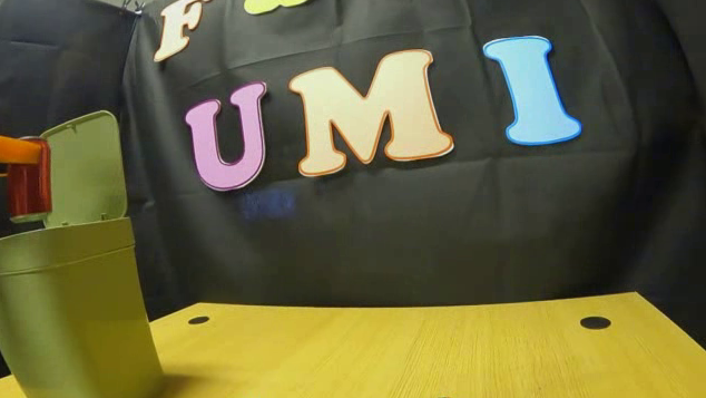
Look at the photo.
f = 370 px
Estimate how far from the lens the wooden desk seen at x=394, y=372 is. Use cm. A rough figure will do. Tell me briefly.
The depth is 42 cm.
depth from camera for the surface at x=404, y=256
Use cm. A rough figure will do. Tell me briefly.
77 cm.
Estimate depth: the surface at x=487, y=142. Use cm. A rough figure will do. Tell me briefly.
Somewhere near 71 cm.
does the surface at x=313, y=281 sit closer to the lens than the surface at x=538, y=264 does
Write 1 for yes and 0 for no.
0
